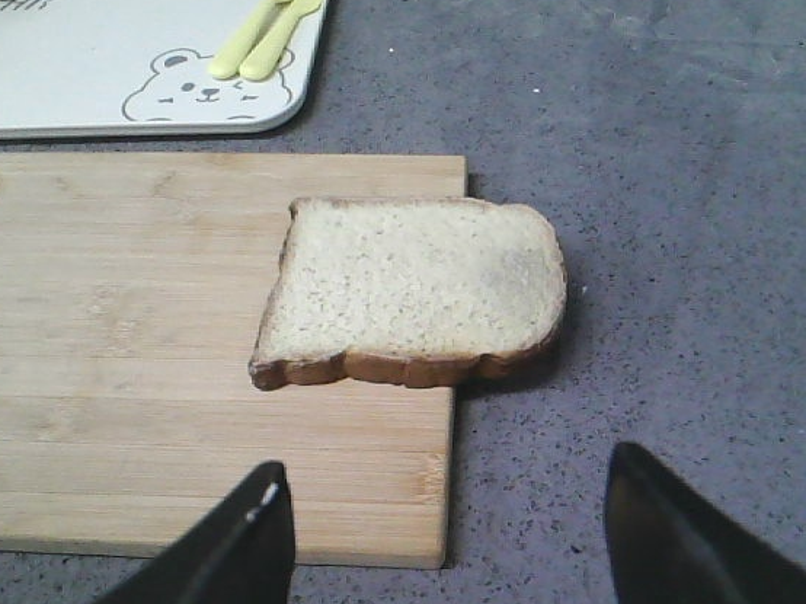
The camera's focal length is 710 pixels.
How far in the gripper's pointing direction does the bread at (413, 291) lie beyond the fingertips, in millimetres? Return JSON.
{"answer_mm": 214}
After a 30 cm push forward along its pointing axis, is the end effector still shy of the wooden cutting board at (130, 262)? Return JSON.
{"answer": false}
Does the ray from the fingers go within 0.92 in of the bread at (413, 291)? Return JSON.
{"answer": false}
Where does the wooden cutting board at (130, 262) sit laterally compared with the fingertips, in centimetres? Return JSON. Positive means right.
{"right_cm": -16.6}
